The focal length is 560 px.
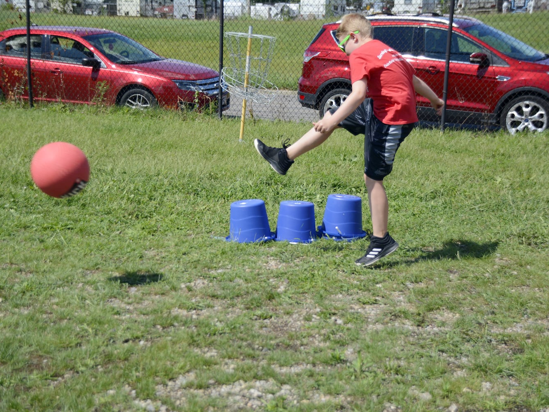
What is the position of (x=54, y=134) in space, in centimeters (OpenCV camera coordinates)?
(-332, -108, 838)

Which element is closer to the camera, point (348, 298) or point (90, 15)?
point (348, 298)

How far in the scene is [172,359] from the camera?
319cm

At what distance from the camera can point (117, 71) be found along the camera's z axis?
9968mm

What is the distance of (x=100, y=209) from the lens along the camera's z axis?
579 cm

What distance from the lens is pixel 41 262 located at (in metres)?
4.50

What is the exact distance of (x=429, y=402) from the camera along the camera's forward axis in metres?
2.93

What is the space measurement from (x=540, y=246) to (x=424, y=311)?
202cm

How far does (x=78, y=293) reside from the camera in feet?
13.0

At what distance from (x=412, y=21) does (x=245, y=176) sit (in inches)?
198

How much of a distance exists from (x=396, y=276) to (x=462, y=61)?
20.2ft

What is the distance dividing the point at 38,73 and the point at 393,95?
27.7ft

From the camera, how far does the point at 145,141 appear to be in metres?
8.20

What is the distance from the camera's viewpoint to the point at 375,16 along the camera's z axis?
33.6 ft

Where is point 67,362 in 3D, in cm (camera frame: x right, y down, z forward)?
(-117, 88, 312)

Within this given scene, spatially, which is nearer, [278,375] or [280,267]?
[278,375]

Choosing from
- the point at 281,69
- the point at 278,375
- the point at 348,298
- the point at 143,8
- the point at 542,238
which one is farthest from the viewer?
the point at 281,69

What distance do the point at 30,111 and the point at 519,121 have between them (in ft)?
28.3

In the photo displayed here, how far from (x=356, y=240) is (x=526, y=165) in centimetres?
360

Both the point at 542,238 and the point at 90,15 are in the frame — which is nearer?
the point at 542,238

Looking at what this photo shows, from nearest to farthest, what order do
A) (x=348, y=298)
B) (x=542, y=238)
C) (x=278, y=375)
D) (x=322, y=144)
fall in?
1. (x=278, y=375)
2. (x=348, y=298)
3. (x=542, y=238)
4. (x=322, y=144)

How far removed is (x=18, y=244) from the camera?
16.1ft

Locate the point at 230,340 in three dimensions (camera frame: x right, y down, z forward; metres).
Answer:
(-0.27, 0.84, 3.44)
